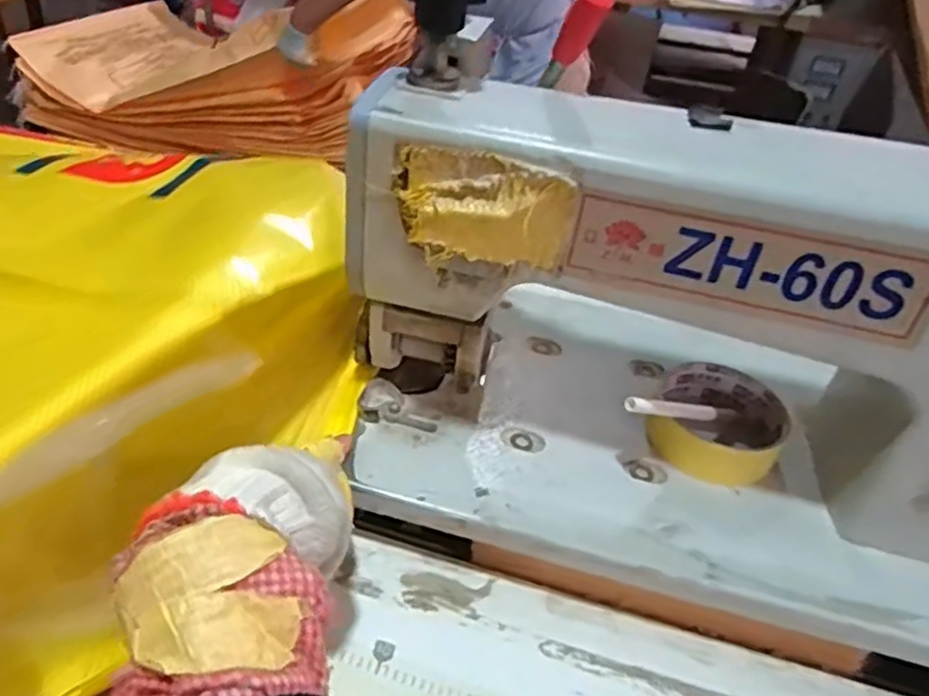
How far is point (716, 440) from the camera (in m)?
0.447
